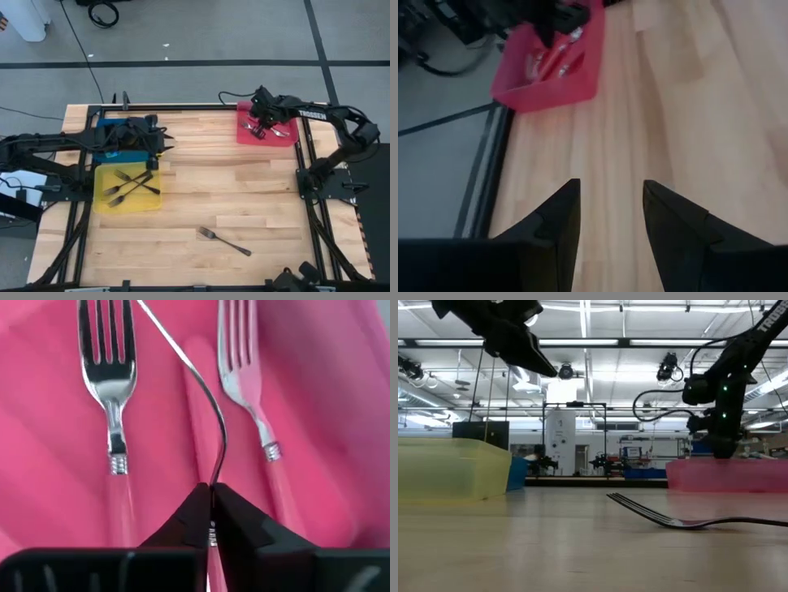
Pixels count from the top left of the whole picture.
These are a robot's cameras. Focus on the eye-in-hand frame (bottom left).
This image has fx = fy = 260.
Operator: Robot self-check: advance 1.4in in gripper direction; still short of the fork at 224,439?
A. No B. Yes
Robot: B
